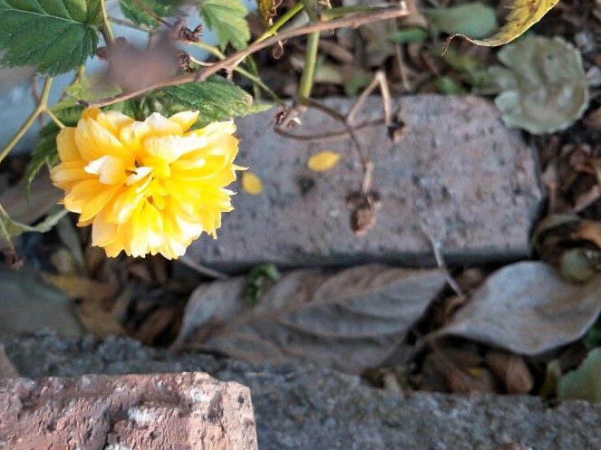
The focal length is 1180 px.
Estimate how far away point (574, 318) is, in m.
0.496
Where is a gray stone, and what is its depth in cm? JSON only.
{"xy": [412, 186], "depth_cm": 52.3}
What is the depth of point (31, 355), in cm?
48.5
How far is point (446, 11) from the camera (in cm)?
55.0
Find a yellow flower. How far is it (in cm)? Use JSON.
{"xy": [146, 178], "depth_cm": 30.2}
